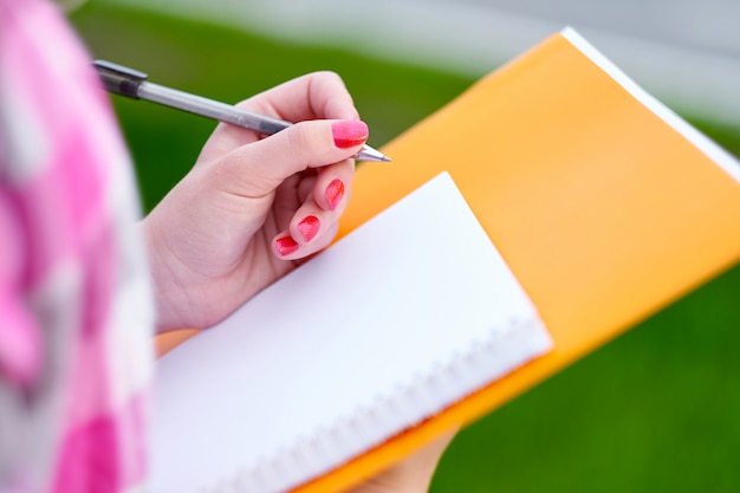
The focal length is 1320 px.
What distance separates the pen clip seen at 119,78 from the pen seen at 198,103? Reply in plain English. Between the pen clip seen at 119,78 and the pen seen at 198,103, the distance is 3.8 centimeters.
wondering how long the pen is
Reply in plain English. From one end to the other, the pen is roughly 13.1 centimeters.
